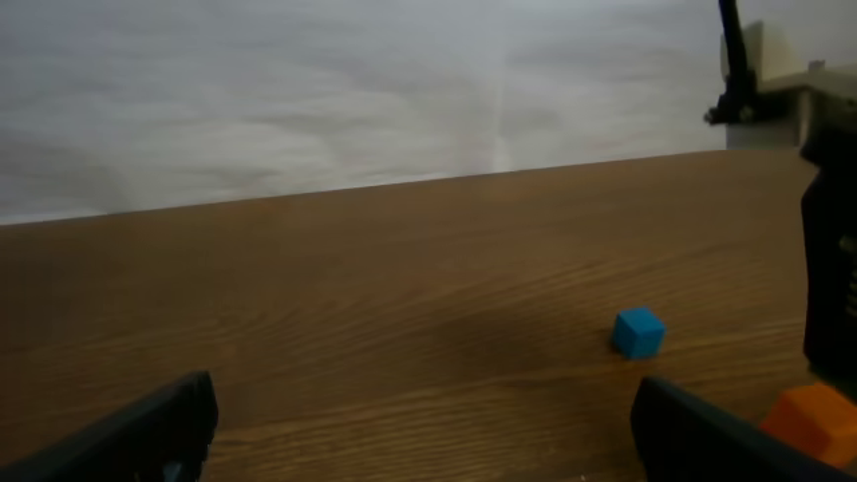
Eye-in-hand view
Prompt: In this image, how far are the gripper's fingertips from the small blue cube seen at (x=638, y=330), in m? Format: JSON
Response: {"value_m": 0.285}

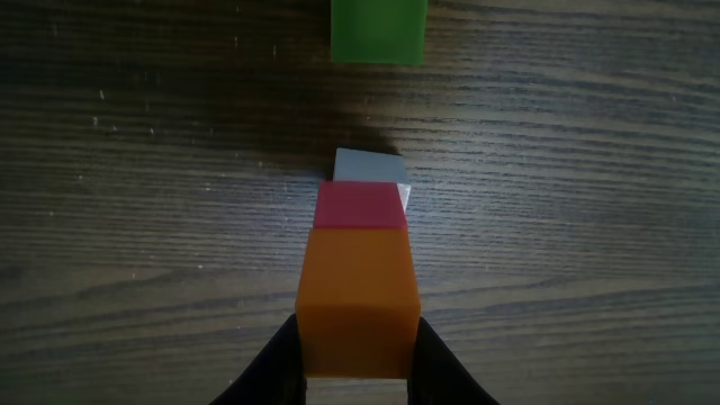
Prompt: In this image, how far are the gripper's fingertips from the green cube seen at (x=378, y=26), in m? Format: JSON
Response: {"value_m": 0.083}

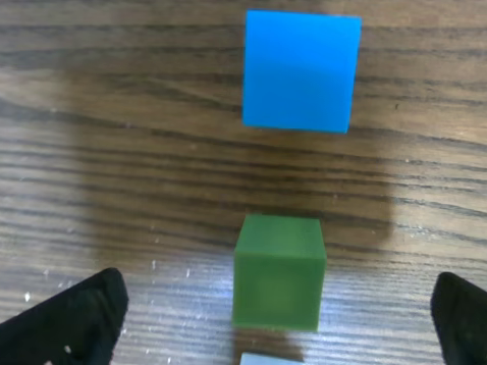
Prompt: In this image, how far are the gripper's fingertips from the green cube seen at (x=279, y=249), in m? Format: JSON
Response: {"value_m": 0.013}

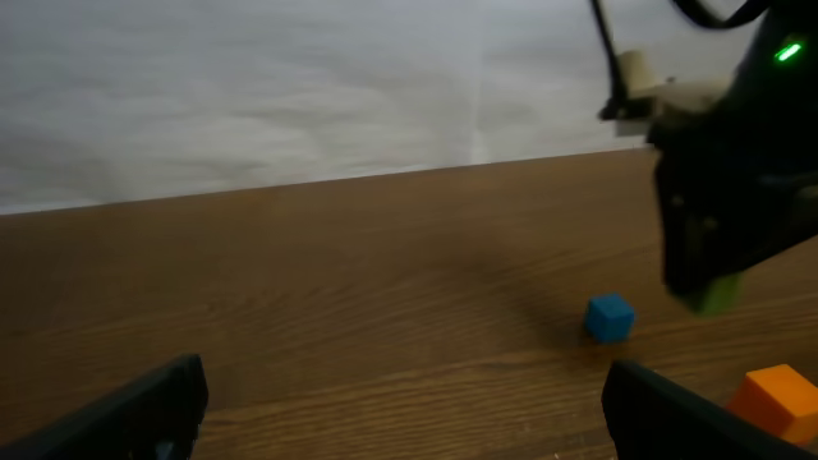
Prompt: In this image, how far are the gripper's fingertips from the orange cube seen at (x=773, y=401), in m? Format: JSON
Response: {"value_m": 0.237}

